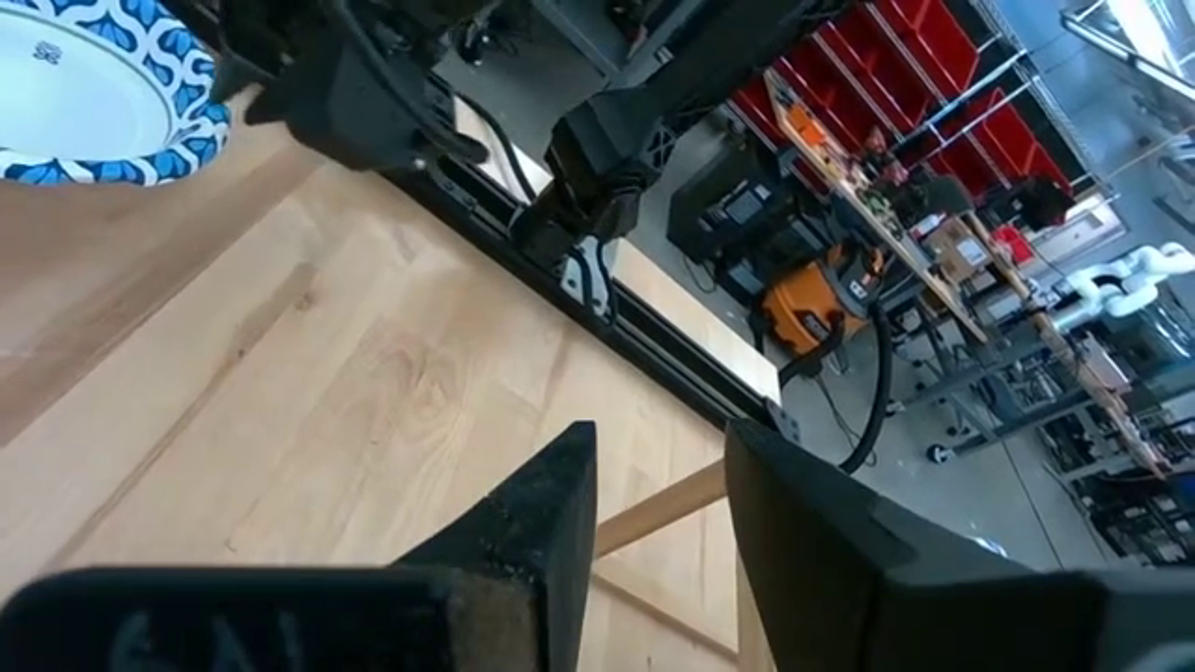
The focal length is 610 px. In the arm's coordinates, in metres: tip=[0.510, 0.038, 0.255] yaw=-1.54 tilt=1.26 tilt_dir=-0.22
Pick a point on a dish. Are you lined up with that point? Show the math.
Dish: at (75, 94)
Spot straight below the gripper: below the picture
Offset right in the picture ≈ -0.217 m
Offset up in the picture ≈ 0.280 m
Picture right, in the arm's axes = (cos(yaw), sin(yaw)) = (cos(-1.54), sin(-1.54)) = (0.031, -1.000)
Picture up, in the arm's axes = (-sin(yaw), cos(yaw)) = (1.000, 0.031)
Move = offset right * picture right + offset up * picture up = -0.217 * (0.031, -1.000) + 0.280 * (1.000, 0.031) = (0.273, 0.226) m
Goal = tip + move = (0.510, 0.038) + (0.273, 0.226) = (0.783, 0.264) m
Distance to move = sqrt(0.273^2 + 0.226^2) = 0.354 m
Lined up (within 0.02 m)? 0.354 >= 0.02, so no
